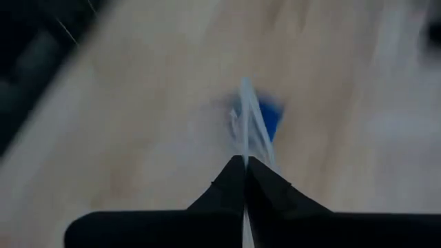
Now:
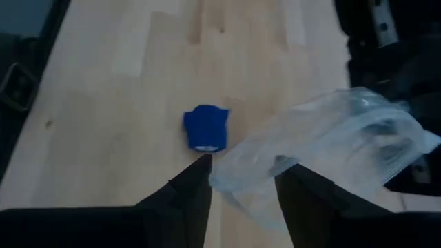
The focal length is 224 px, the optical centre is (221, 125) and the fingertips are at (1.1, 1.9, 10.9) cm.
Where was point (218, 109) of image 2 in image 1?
[273, 104]
